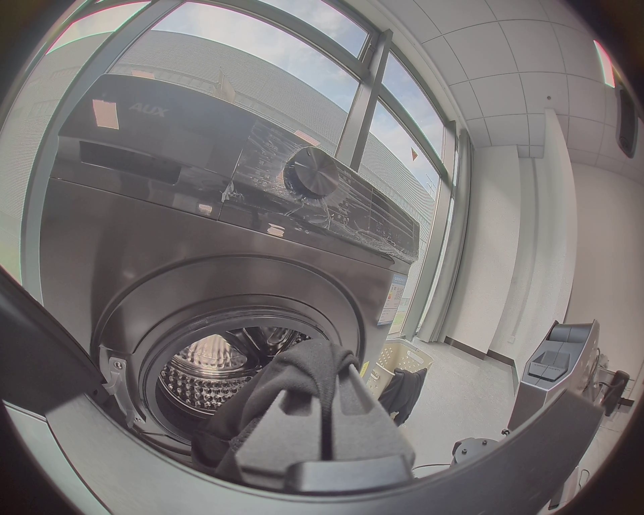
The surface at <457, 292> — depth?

approx. 181 cm

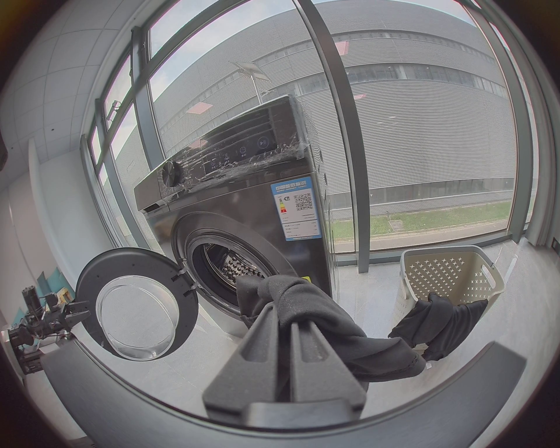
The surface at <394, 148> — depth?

approx. 64 cm

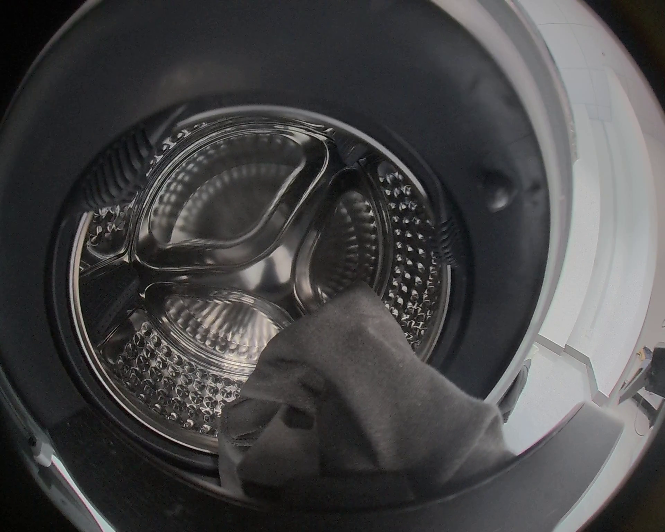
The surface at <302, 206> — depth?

approx. 29 cm

